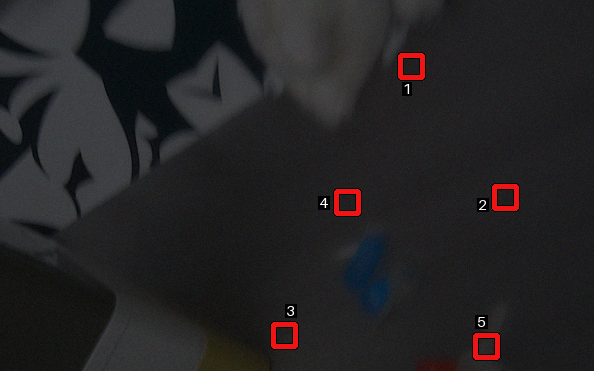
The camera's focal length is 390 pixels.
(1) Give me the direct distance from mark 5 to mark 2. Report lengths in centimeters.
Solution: 10.1
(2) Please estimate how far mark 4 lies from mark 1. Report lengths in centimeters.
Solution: 14.8
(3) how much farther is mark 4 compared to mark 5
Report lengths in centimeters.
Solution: 13.8
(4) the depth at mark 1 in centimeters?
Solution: 39.8
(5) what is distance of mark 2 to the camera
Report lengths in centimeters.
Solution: 26.7
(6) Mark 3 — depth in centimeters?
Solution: 32.4
